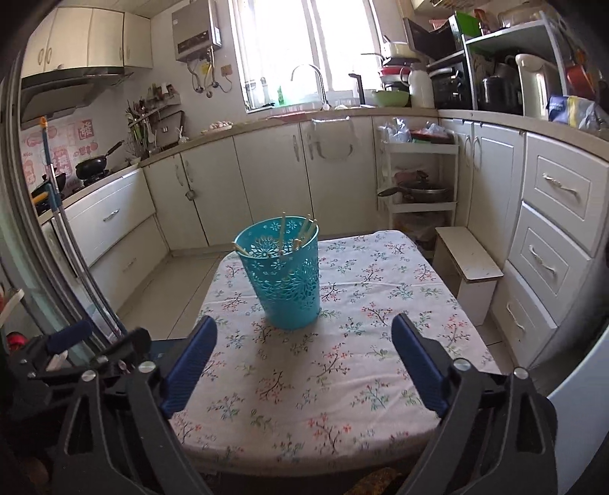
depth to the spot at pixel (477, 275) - 0.644 metres
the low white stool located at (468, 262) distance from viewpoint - 0.706 metres
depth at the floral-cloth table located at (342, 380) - 0.293 metres
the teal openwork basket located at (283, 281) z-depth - 0.328 metres
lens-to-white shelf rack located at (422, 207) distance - 0.981 metres
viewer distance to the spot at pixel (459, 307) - 0.348 metres
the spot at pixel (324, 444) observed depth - 0.212 metres
